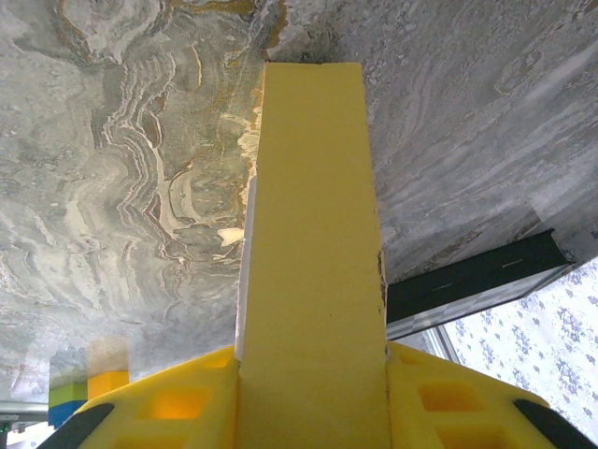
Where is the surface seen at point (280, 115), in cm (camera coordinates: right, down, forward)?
(-0.6, -3.0, 10.1)

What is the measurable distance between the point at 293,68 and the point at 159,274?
0.169 m

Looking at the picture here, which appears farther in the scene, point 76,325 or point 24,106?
point 76,325

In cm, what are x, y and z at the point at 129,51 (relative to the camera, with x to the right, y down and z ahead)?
(-4.8, -4.8, 10.1)

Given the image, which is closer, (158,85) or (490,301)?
(158,85)

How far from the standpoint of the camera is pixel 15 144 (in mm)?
117

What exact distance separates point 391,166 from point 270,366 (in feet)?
0.471

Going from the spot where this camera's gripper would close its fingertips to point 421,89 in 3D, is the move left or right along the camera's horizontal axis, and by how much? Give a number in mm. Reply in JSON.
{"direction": "right", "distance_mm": 46}

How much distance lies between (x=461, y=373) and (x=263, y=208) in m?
0.054

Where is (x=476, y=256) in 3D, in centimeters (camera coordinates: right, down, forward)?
(19.5, 3.6, 41.1)

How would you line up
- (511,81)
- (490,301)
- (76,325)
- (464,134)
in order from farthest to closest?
(490,301)
(76,325)
(464,134)
(511,81)

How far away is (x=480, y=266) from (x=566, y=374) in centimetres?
28.2

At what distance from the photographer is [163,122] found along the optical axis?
0.125 metres

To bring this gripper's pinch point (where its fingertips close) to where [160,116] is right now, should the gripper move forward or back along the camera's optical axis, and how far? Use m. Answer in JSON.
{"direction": "forward", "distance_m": 0.030}

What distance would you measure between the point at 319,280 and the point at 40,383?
0.444 meters

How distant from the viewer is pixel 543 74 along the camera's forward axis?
0.524 ft

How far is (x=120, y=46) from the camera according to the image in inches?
3.88

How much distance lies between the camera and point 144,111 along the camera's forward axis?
0.120m

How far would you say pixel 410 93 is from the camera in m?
0.147

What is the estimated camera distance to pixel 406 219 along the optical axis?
0.263 meters

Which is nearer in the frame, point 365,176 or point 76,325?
point 365,176

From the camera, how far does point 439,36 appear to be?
0.412 ft

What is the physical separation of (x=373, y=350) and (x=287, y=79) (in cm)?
7.8

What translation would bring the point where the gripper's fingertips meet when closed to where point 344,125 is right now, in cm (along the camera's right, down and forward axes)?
(1.0, -6.2, 0.7)

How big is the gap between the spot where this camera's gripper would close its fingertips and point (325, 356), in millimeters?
21

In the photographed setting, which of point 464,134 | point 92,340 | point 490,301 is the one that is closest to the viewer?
point 464,134

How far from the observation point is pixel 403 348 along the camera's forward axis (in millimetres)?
81
